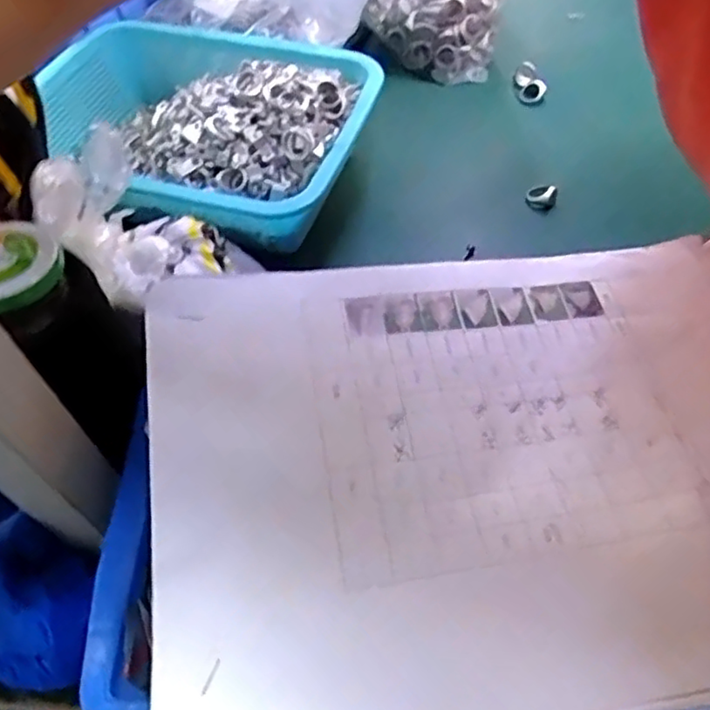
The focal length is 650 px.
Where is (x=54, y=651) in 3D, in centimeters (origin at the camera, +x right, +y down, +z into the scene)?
(-13.8, 13.6, 29.6)

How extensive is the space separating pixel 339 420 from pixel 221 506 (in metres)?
0.062

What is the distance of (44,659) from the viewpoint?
0.969 ft

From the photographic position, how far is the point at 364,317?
31.6 cm

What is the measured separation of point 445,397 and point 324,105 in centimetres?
27.2

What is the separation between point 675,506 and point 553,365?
82 millimetres

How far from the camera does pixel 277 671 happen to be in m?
0.234

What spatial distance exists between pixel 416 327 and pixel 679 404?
12.9cm

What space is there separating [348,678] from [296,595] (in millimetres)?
36

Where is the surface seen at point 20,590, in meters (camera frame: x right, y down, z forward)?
(-0.158, 0.111, 0.304)

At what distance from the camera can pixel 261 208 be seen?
42.9 cm

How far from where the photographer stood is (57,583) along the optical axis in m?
0.321

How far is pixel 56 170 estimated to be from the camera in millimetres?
349

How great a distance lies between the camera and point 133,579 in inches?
10.77

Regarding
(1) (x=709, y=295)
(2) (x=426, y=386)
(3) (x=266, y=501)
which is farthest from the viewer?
(1) (x=709, y=295)

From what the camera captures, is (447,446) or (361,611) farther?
(447,446)

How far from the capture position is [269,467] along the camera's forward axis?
10.73 inches

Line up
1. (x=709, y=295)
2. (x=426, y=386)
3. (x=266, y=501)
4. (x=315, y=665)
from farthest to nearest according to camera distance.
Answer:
(x=709, y=295) → (x=426, y=386) → (x=266, y=501) → (x=315, y=665)

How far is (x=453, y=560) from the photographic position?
25.8 cm

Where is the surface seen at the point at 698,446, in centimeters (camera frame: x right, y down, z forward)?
(15.5, 4.1, 29.2)

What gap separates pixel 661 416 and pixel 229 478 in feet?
0.650

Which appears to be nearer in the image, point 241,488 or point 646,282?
point 241,488

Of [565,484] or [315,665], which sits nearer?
[315,665]
